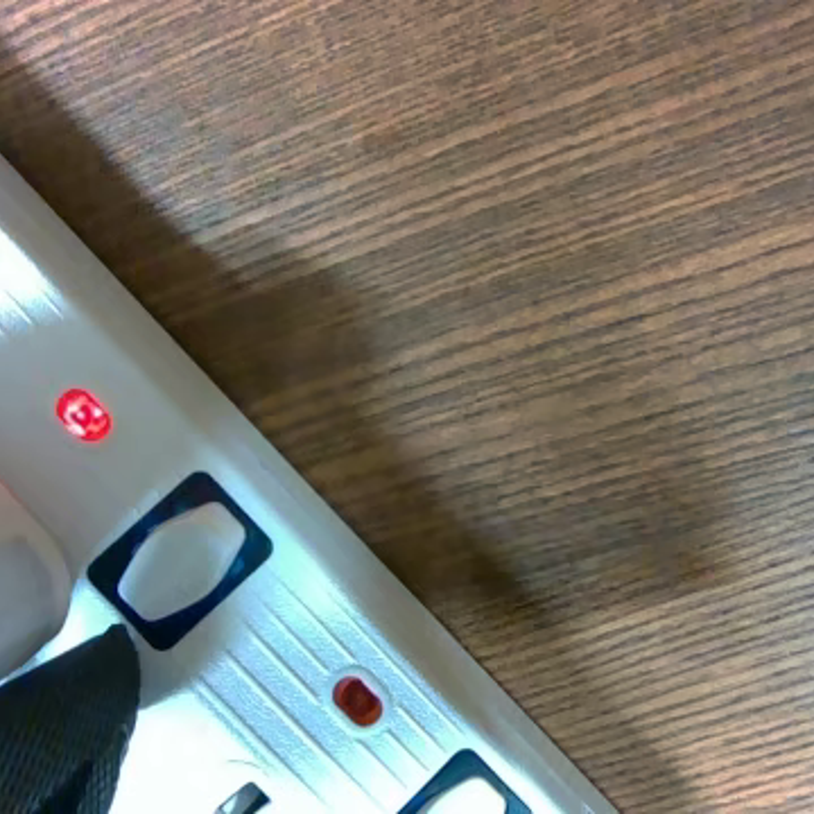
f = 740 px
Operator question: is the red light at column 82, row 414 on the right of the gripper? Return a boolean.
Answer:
false
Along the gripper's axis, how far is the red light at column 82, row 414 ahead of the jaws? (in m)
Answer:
Ignoring sideways offset, the red light at column 82, row 414 is ahead of the fingertips along the approach axis by 0.016 m.
